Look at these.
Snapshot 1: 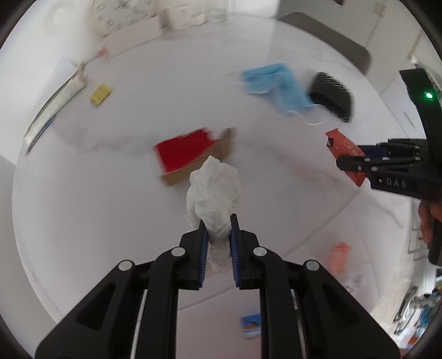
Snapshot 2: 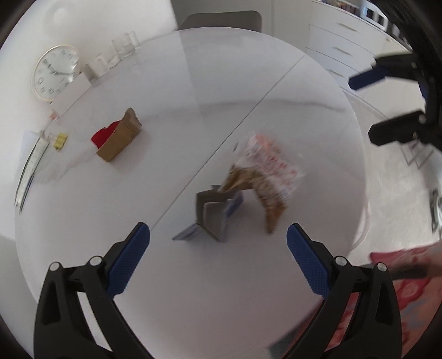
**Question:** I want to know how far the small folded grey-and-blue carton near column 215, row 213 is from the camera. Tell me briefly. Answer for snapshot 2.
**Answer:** Approximately 0.163 m.

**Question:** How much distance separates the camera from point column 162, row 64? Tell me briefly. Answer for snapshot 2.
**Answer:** About 0.423 m.

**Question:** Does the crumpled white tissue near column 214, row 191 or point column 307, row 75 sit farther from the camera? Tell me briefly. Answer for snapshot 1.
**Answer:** point column 307, row 75

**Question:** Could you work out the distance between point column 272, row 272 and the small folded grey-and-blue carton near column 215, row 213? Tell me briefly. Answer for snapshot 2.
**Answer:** ~0.105 m

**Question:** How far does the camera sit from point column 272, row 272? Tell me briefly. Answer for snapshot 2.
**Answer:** About 0.175 m from the camera.

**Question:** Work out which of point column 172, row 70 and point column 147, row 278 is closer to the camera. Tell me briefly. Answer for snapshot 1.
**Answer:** I'd say point column 147, row 278.

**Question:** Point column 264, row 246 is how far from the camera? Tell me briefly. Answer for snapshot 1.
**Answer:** That's 0.197 m.

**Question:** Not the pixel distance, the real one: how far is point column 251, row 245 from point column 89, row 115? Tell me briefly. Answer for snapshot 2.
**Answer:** About 0.531 m.

